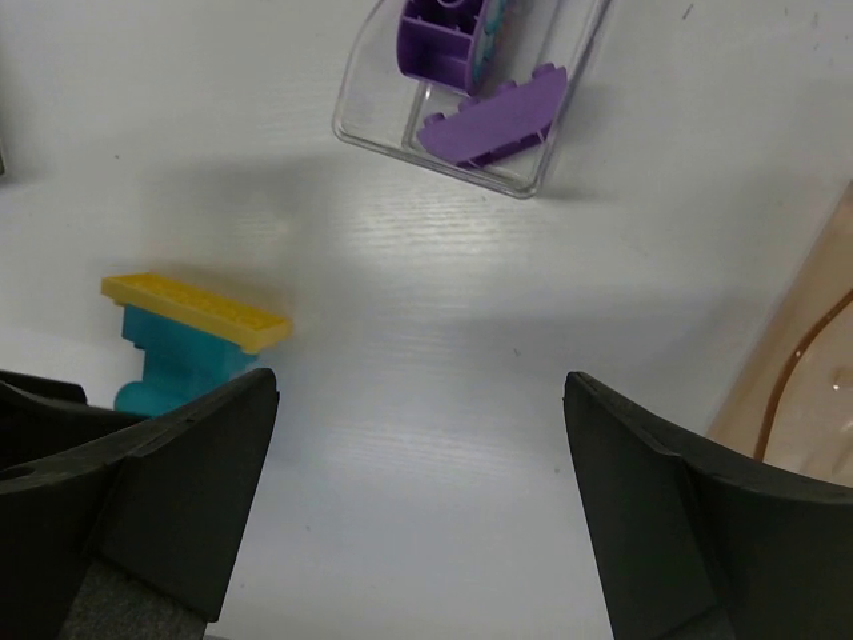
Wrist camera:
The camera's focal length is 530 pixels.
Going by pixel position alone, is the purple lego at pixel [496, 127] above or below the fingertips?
In the picture, the purple lego at pixel [496, 127] is above the fingertips.

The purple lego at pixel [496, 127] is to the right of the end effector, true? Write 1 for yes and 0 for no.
1

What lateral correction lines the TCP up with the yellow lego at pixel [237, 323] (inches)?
For the fingers to line up with the yellow lego at pixel [237, 323], the hand should shift 3.7 in to the left.

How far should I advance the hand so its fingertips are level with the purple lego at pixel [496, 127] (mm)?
The along-axis distance from the fingertips to the purple lego at pixel [496, 127] works out to 109 mm.

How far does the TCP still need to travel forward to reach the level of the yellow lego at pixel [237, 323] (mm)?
Only counting the approach direction, the yellow lego at pixel [237, 323] is forward of the fingertip plane by 82 mm.

